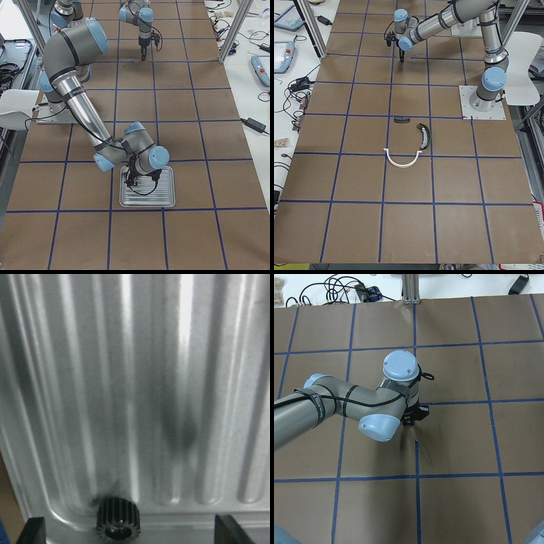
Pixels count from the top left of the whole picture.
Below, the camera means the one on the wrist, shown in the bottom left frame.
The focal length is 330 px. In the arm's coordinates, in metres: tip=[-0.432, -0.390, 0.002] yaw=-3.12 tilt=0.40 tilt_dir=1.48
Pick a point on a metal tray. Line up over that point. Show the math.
Metal tray: at (159, 382)
Going straight down, the gripper lands at: (128, 527)
Error right in the picture ≈ 0.012 m
Error up in the picture ≈ 0.075 m
Picture right, in the arm's axes = (cos(yaw), sin(yaw)) = (cos(-3.12), sin(-3.12)) = (-1.000, -0.022)
Picture up, in the arm's axes = (-sin(yaw), cos(yaw)) = (0.022, -1.000)
Move = error right × picture right + error up × picture up = 0.012 × (-1.000, -0.022) + 0.075 × (0.022, -1.000) = (-0.010, -0.075) m
New position = tip + move = (-0.432, -0.390) + (-0.010, -0.075) = (-0.442, -0.465) m
Length of the move = √((-0.010)² + (-0.075)²) = 0.076 m
Lined up already (within 0.02 m)? 0.076 ≥ 0.02, so no
